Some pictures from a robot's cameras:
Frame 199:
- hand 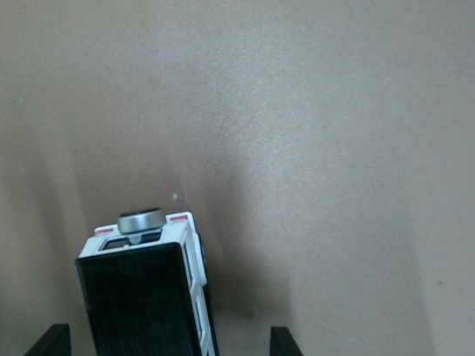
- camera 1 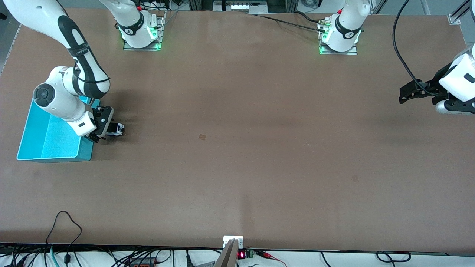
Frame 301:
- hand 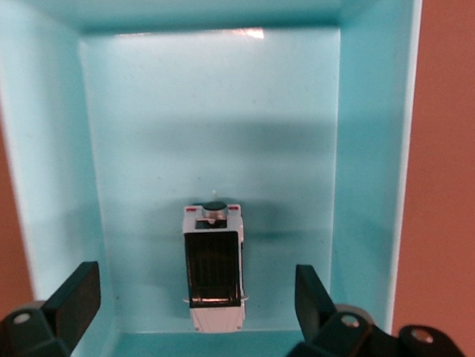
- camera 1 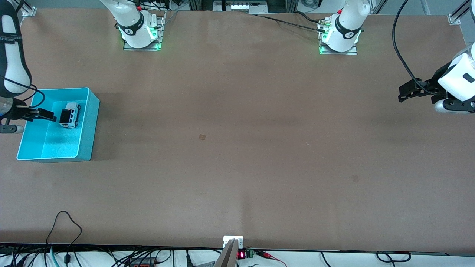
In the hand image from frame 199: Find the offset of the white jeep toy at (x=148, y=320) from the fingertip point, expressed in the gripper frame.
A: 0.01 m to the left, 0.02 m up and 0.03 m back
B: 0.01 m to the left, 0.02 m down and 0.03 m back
A: 0.01 m to the left, 0.02 m up and 0.03 m back
